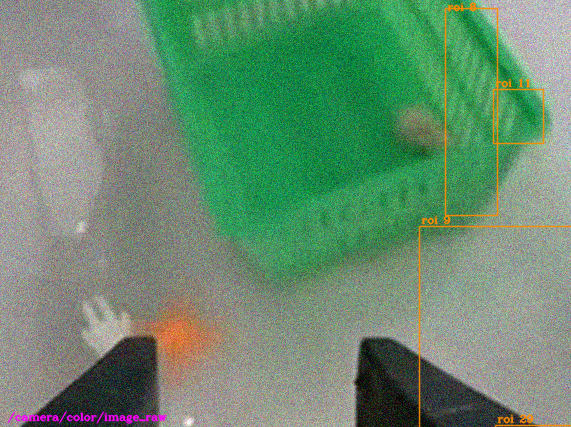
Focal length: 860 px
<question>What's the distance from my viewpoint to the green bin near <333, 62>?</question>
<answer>388 millimetres.</answer>
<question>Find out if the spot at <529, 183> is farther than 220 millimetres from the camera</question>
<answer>Yep.</answer>
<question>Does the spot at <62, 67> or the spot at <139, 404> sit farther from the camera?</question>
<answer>The spot at <62, 67>.</answer>
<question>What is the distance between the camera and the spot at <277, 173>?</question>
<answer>356 millimetres.</answer>
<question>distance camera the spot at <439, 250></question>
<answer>330 millimetres.</answer>
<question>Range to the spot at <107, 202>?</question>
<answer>358 millimetres.</answer>
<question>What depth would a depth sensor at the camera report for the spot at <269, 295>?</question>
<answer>325 millimetres.</answer>
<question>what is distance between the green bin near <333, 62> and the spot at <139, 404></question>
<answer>318 millimetres.</answer>
